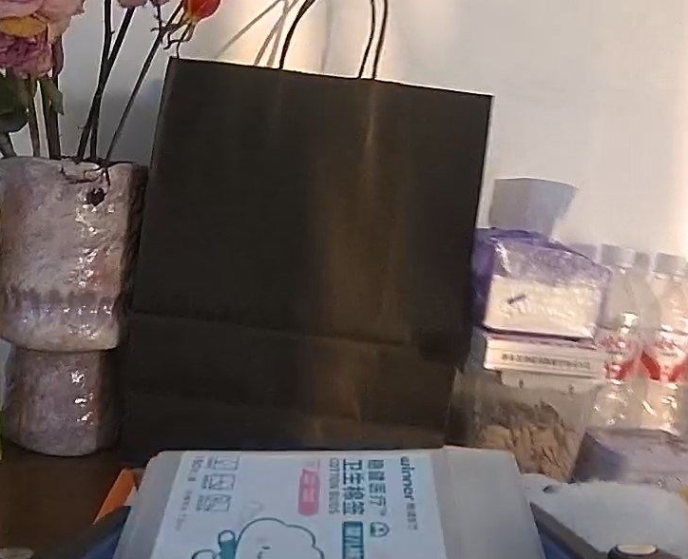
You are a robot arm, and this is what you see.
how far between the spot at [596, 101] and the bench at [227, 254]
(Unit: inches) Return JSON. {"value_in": null}
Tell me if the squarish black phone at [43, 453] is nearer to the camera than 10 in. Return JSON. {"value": null}
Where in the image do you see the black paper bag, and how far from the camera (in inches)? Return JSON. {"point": [314, 259], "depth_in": 21}
